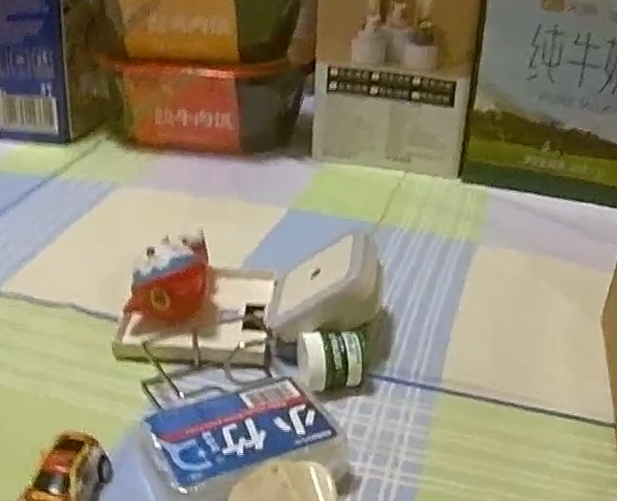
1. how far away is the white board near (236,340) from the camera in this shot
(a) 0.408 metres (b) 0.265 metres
a
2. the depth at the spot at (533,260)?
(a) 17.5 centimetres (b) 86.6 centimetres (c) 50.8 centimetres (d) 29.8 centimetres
c
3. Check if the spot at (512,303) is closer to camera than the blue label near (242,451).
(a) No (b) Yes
a
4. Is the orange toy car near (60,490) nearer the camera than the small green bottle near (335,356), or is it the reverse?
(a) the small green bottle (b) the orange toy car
b
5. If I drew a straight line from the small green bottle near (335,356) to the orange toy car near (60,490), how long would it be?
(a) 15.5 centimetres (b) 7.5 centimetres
a
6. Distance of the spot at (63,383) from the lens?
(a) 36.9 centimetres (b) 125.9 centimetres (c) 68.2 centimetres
a
